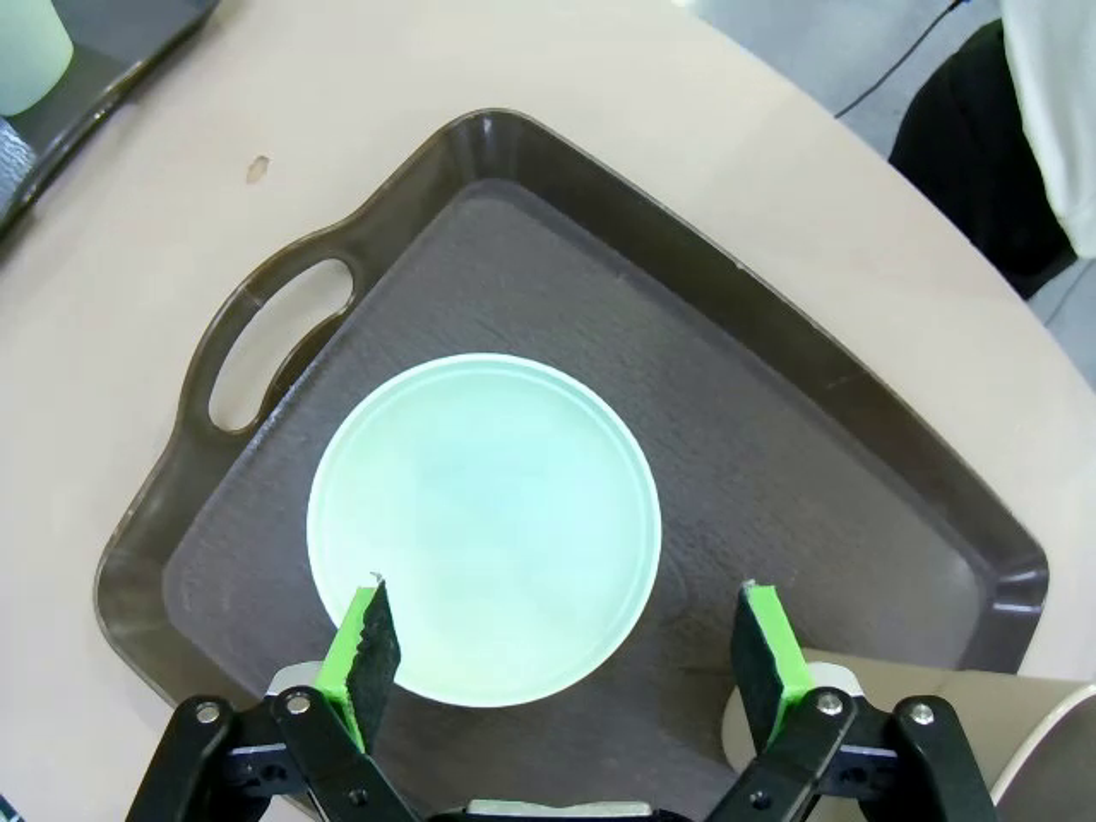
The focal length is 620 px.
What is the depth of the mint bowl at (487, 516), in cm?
20.5
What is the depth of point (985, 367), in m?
0.295
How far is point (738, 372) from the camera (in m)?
0.271
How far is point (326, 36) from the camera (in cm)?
27.4
